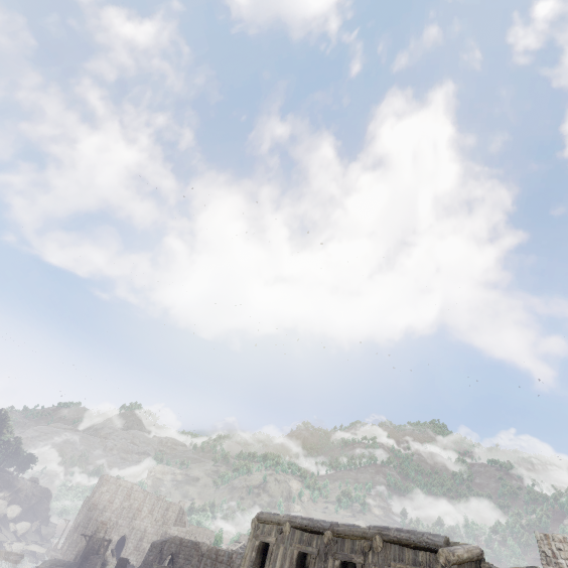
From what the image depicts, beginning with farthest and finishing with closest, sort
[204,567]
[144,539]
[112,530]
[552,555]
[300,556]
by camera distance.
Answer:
[144,539], [112,530], [204,567], [552,555], [300,556]

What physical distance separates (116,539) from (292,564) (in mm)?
66058

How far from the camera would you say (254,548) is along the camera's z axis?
1371cm

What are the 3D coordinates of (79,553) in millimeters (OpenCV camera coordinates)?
(-30710, 41421, 46868)

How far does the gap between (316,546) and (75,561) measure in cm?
5674

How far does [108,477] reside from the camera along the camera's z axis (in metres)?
60.6

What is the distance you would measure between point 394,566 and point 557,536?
1767 cm

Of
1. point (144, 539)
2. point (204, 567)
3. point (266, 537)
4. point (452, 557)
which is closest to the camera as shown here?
point (452, 557)

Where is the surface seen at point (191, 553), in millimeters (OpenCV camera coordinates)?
(-13765, 41311, 46635)

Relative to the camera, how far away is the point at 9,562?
4400 centimetres

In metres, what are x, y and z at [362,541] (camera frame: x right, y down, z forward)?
(2.74, 9.28, 10.93)

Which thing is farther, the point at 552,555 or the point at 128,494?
the point at 128,494

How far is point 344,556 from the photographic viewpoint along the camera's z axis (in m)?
11.0

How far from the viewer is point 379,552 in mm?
10333

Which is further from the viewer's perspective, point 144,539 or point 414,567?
point 144,539

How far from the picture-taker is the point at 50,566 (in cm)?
4106

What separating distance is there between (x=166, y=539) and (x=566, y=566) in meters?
48.8

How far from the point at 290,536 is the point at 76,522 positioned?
7350cm

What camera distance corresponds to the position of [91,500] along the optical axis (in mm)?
60855

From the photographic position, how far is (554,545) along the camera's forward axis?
62.1 ft

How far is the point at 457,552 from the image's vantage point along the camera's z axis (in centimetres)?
928

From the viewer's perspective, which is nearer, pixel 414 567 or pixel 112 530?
pixel 414 567

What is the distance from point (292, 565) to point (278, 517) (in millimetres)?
1947
